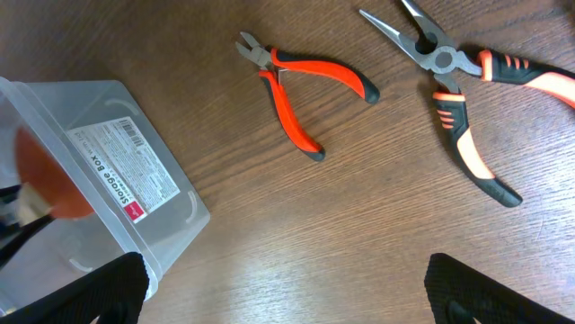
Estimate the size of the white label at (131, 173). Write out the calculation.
True span ≈ 8.1 cm
Endpoints: (97, 124), (156, 208)
Span in the image = sqrt((156 - 97)^2 + (208 - 124)^2) = 103 px
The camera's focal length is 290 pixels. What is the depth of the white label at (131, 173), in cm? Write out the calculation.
Distance = focal length * true span / span in the image = 290 * 8.1 / 103 = 22.8 cm
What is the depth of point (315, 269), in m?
0.285
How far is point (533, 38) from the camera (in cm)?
17.1
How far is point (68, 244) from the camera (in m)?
0.415
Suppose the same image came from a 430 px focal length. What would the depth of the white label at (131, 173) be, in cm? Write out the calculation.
Distance = focal length * true span / span in the image = 430 * 8.1 / 103 = 33.8 cm
